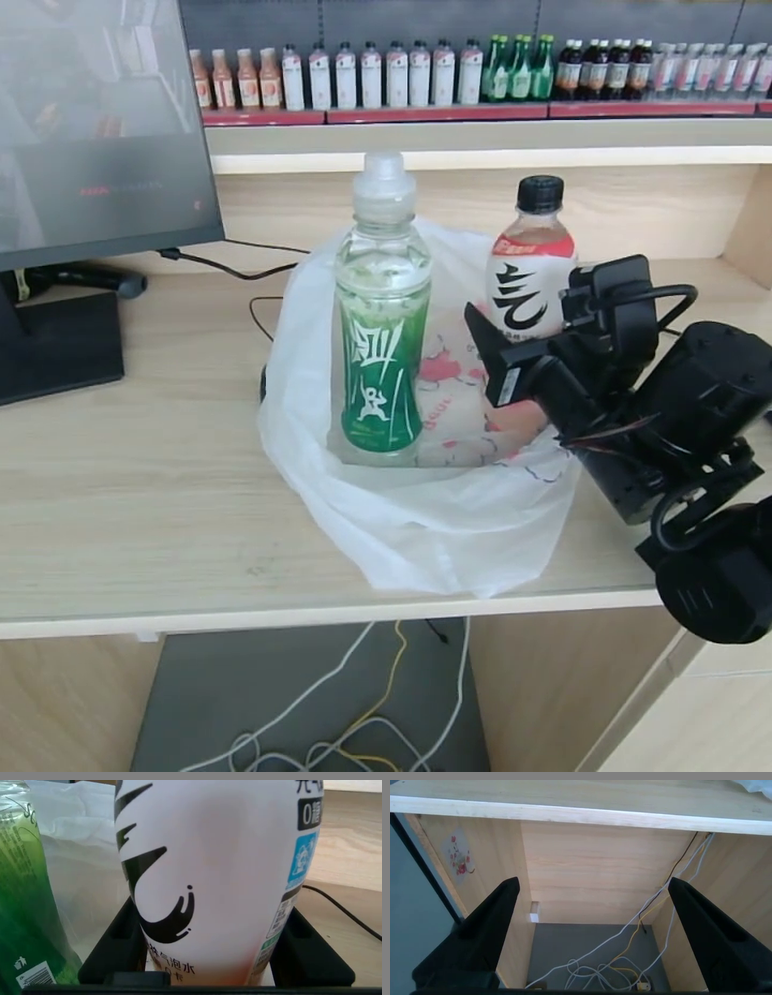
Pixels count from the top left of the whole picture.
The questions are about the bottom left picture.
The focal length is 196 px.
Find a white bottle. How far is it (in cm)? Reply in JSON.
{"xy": [215, 869], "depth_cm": 5.3}
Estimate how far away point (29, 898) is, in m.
0.096
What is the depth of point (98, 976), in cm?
6.2
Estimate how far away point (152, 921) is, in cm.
6.8
